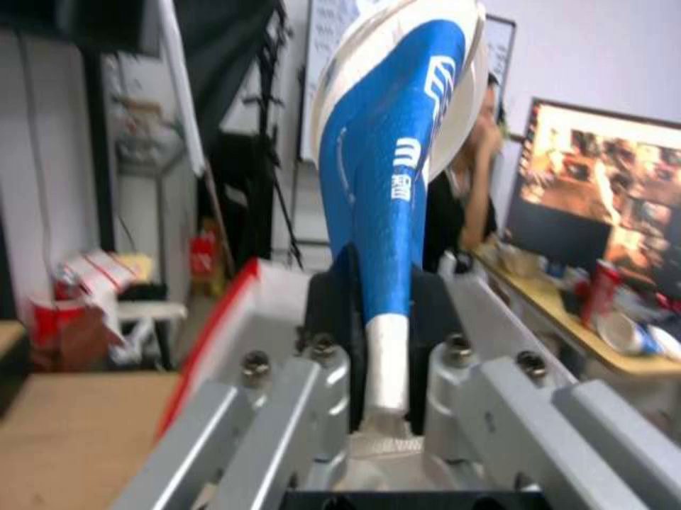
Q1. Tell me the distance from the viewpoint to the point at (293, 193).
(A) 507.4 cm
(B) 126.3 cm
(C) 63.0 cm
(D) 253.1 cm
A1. (D)

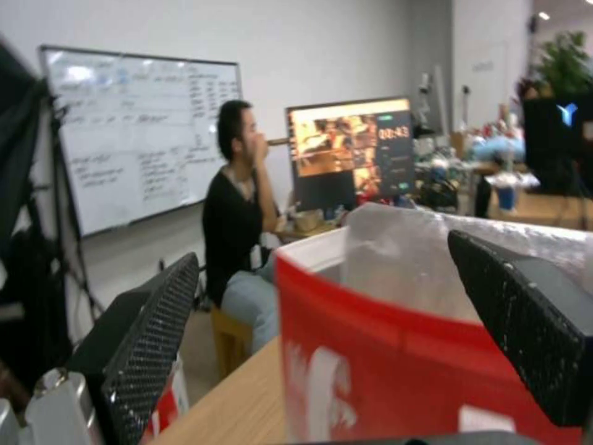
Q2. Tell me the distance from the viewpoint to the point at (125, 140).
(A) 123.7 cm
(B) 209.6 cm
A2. (B)

